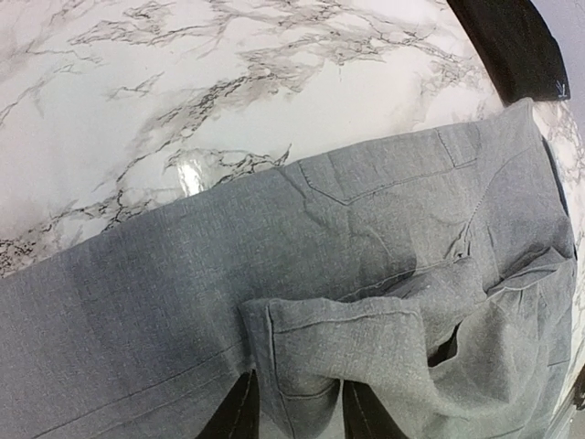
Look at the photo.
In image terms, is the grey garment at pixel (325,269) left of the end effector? no
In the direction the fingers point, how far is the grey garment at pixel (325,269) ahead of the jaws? 7.9 centimeters along the approach axis.
